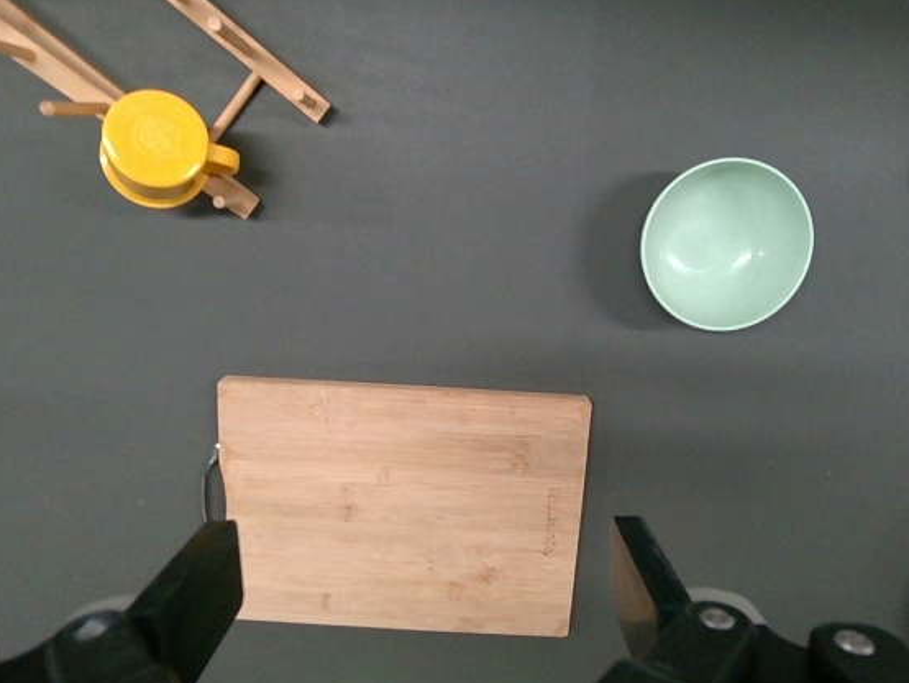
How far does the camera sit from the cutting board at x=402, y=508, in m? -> 0.579m
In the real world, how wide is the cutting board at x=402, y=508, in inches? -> 12.7in
